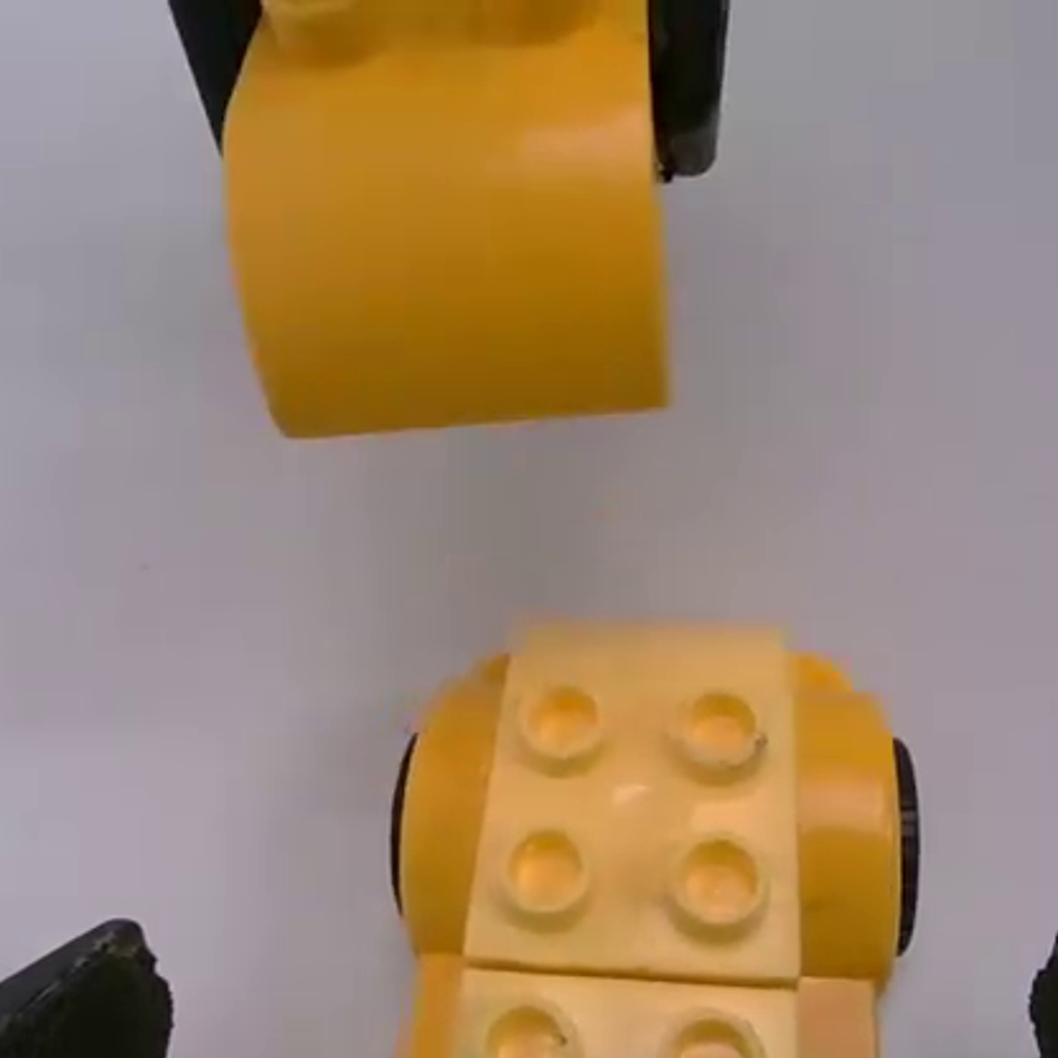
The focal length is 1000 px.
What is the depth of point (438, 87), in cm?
7.3
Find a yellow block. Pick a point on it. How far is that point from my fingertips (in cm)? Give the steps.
Where the fingertips would meet: pixel (594, 980), depth ≈ 9.5 cm
Yellow block: pixel (446, 240), depth ≈ 7.3 cm
Ahead = object depth - fingertip depth = 7.3 - 9.5 = -2.2 cm
Right of the fingertips ≈ -1.1 cm
Down from the fingertips ≈ -6.2 cm
Straight-line distance = √(ahead² + right² + down²) = √((-2.2)² + (-1.1)² + (-6.2)²) = 6.7 cm
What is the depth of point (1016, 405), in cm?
18.1
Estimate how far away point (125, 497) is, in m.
0.19
